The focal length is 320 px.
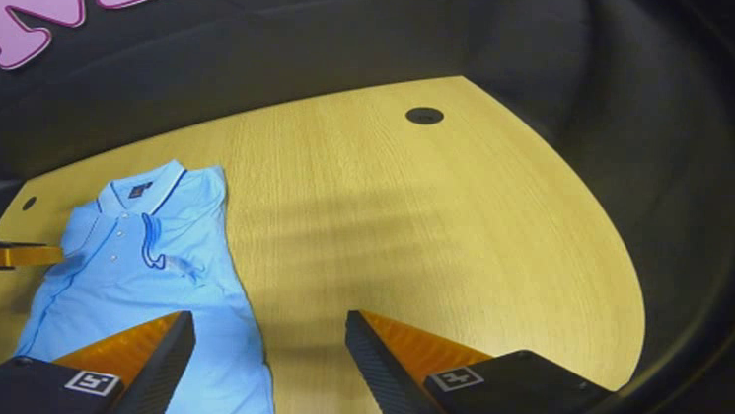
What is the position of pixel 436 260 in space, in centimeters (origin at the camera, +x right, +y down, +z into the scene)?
(7.3, 6.1, 31.6)

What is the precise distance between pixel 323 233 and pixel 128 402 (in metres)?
0.30

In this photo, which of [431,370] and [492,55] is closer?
[431,370]

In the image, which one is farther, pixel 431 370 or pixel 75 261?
pixel 75 261

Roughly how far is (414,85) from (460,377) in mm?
562

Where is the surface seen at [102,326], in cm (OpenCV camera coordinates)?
(-30.3, 17.7, 25.5)

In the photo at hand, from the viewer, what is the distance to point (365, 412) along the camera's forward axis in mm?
220

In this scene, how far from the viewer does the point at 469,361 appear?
0.10 metres

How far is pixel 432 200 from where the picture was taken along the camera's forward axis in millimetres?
367

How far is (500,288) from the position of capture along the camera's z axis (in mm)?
289

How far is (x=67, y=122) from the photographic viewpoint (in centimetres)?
37.6

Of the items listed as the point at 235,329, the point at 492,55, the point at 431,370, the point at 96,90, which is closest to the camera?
the point at 431,370

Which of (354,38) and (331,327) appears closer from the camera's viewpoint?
(331,327)

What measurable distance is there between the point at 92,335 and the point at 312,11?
0.59 m

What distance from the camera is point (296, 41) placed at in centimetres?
42.4

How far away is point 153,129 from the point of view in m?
0.49

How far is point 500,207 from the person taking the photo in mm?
352

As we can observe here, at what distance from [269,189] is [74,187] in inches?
19.40

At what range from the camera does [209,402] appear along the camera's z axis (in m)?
0.21

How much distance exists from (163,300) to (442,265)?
0.31 meters

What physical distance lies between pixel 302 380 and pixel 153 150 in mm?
540

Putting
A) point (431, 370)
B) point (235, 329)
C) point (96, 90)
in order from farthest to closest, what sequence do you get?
point (96, 90) → point (235, 329) → point (431, 370)

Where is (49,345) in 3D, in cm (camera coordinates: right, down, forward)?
(-39.8, 23.3, 21.9)
